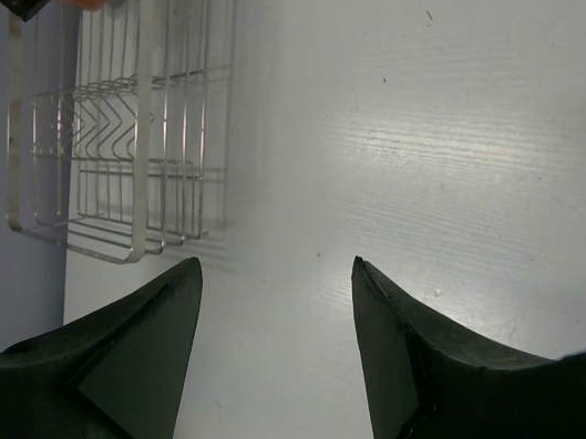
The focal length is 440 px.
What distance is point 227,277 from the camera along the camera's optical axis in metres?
0.464

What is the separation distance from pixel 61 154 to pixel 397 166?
0.583 meters

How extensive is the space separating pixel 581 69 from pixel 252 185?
28.3cm

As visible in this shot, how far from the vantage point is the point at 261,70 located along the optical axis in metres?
0.423

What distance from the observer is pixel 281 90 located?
0.408m

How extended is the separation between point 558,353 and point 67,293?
701mm

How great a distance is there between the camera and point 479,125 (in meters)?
0.298

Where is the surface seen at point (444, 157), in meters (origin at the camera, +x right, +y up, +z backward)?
(0.109, 0.045, -0.314)

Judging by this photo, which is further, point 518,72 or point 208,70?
point 208,70

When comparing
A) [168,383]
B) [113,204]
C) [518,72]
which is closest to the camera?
[168,383]

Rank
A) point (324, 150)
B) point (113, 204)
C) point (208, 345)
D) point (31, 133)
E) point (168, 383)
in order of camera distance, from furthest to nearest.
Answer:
point (31, 133)
point (113, 204)
point (208, 345)
point (324, 150)
point (168, 383)

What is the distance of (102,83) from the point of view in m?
0.612

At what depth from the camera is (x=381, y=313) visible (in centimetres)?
10.0

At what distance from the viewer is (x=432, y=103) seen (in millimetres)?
318

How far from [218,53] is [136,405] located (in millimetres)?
431

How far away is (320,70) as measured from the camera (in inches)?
14.92

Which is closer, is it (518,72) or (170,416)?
(170,416)

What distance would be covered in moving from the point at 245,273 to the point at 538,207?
0.902 feet

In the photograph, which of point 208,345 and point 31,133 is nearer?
point 208,345

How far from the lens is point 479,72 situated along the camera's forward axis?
0.296m

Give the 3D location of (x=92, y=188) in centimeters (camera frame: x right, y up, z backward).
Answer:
(-30.1, 4.7, -64.7)

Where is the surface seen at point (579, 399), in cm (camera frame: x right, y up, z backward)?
(2.4, -1.5, -3.7)

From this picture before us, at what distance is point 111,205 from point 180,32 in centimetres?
25.9
